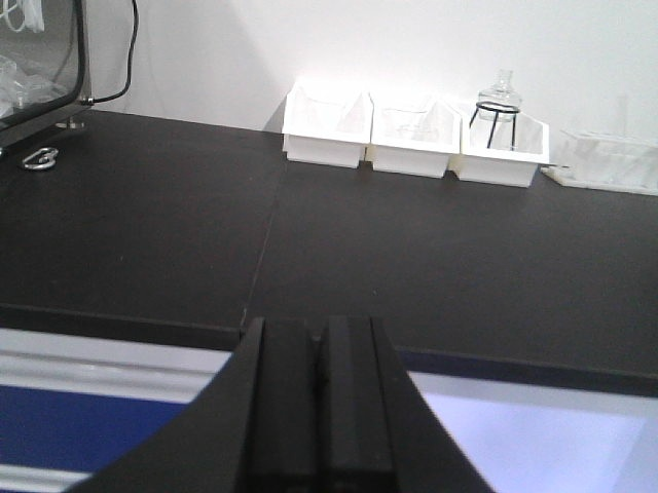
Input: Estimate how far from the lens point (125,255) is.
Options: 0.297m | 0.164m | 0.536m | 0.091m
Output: 0.536m
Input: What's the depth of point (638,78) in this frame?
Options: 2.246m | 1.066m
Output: 1.066m
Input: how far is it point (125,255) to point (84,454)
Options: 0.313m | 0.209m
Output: 0.209m
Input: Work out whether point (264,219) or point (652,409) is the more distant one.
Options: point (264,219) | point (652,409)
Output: point (264,219)
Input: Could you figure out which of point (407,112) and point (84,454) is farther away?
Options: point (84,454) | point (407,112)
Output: point (407,112)
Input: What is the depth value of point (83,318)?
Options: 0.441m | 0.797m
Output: 0.441m
